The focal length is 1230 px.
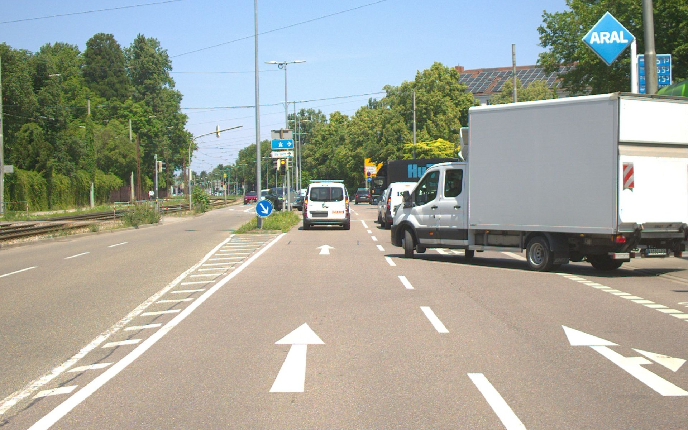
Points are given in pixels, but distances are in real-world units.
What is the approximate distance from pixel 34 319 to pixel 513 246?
44.2 ft

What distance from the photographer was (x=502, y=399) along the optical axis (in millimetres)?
9129

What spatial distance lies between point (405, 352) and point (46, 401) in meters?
3.95

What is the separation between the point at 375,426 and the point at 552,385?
2334 millimetres

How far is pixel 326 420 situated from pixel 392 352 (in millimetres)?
3700

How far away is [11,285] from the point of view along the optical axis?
2010 centimetres

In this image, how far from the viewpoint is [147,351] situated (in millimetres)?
11844

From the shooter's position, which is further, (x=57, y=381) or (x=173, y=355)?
(x=173, y=355)

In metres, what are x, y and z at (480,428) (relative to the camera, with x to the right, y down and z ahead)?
(0.91, 1.41, 8.02)

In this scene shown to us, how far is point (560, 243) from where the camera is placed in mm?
23781

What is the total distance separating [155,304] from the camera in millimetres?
16647

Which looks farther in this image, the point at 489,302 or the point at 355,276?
the point at 355,276

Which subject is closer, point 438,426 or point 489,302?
point 438,426

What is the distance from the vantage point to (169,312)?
51.0 ft

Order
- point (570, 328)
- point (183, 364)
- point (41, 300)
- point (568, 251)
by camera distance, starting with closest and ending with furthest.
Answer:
1. point (183, 364)
2. point (570, 328)
3. point (41, 300)
4. point (568, 251)

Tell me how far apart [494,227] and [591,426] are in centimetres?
1728

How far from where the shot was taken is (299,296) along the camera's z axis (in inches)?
701

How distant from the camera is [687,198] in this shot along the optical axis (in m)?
22.8

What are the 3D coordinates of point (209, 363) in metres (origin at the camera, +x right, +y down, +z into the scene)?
(-1.18, 1.36, 11.01)

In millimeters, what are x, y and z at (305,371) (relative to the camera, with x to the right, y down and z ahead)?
(-308, 1368, 10548)

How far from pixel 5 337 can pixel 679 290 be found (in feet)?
36.6

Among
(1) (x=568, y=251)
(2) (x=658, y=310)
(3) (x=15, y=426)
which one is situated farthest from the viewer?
(1) (x=568, y=251)

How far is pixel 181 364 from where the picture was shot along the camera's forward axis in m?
11.0
